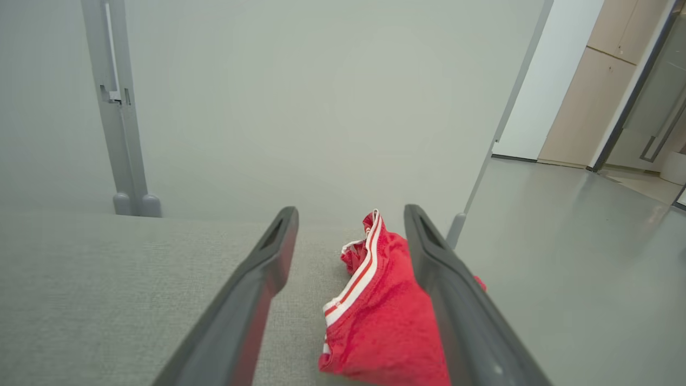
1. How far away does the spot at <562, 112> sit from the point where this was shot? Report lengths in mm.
It's roughly 2830 mm from the lens.
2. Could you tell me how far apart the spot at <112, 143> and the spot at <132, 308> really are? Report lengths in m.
About 0.560 m apart.
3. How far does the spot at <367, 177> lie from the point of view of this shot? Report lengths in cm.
About 77.8 cm.
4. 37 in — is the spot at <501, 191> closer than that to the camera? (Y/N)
N.
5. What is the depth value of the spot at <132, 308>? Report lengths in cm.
It's about 25.1 cm away.
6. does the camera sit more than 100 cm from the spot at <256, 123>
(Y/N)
N.
